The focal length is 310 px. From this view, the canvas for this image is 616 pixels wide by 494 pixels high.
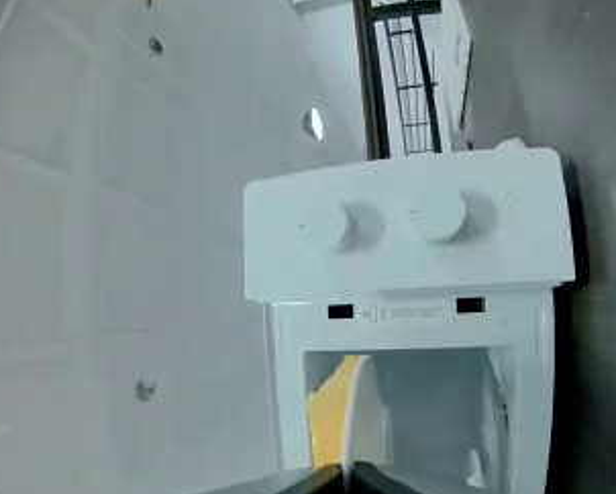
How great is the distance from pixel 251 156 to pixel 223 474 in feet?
14.606

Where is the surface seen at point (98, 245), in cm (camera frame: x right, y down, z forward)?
(-192.6, -7.9, 267.5)

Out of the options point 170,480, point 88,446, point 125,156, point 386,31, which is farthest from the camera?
point 386,31

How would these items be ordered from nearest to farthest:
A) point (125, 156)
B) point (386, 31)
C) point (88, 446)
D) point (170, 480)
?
point (88, 446) → point (170, 480) → point (125, 156) → point (386, 31)

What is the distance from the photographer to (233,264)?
14.299 feet

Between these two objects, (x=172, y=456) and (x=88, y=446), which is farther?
(x=172, y=456)

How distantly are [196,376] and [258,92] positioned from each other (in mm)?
4260

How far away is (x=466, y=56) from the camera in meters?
0.483

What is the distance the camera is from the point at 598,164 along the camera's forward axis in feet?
0.494

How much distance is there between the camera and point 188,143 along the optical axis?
3919 millimetres

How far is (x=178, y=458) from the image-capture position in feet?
8.657

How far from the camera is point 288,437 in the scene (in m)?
0.240

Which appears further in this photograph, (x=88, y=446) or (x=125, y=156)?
(x=125, y=156)

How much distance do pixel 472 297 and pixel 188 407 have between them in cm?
368.9

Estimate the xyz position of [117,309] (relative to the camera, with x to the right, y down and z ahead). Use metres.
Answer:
(-1.809, 0.512, 2.703)

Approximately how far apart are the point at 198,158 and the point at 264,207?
4202 millimetres

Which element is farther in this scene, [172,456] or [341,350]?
[172,456]

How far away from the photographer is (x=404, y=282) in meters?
0.201

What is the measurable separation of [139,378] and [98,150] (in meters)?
2.222

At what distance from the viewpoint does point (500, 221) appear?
18.3 cm

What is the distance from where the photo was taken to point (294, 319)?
259 mm

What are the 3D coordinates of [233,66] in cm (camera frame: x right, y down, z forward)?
(-110.8, -264.1, 439.1)

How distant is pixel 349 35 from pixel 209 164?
286.6 cm
